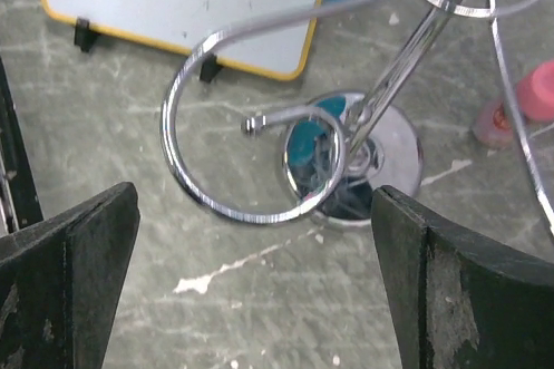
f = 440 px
What's the sideways correction so the jaws line up with the small pink bottle? (Unit: centimeters)
21.9 cm right, approximately.
Is the small pink bottle beyond where the jaws end up after a 10 cm advance along their pointing direction?
Yes.
